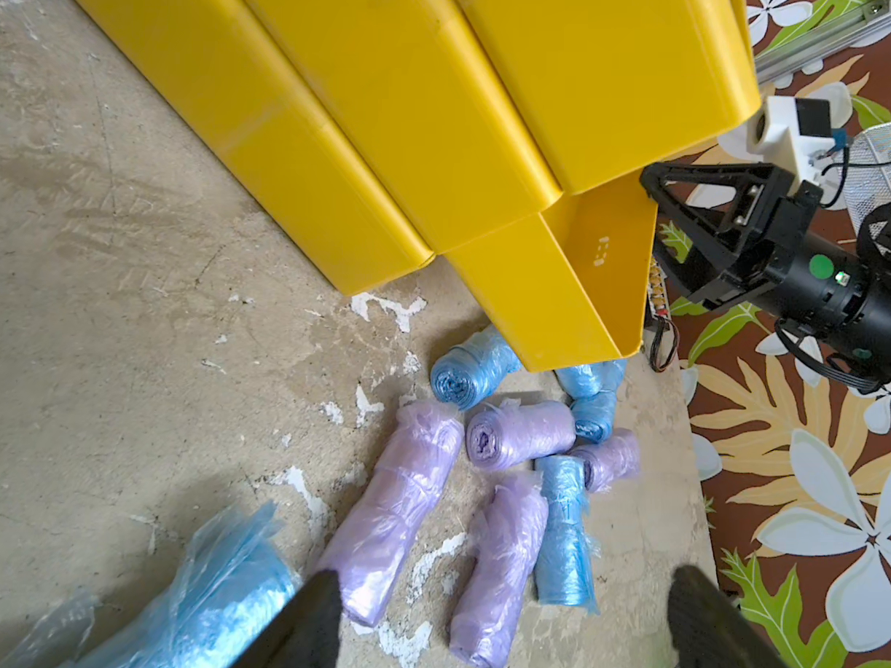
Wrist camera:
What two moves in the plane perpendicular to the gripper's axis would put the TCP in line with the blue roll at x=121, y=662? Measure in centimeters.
Left by 12.2 centimeters, then down by 7.0 centimeters.
